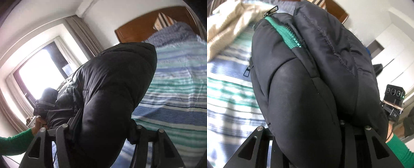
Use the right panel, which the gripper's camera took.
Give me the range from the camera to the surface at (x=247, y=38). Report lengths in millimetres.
246
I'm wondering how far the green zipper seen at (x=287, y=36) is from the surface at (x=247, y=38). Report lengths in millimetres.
315
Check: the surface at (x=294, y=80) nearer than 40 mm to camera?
Nope
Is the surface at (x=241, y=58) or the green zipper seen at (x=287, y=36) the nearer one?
green zipper seen at (x=287, y=36)
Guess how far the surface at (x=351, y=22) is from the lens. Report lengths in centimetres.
142.7
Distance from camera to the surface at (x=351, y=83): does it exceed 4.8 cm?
Yep
